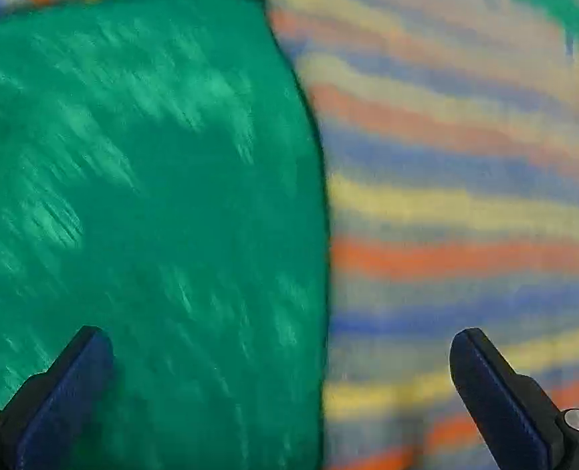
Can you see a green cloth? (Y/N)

Y.

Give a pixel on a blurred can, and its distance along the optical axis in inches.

Not found.

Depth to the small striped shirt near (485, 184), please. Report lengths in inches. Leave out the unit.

8.0

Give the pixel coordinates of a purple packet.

Purple packet not visible.

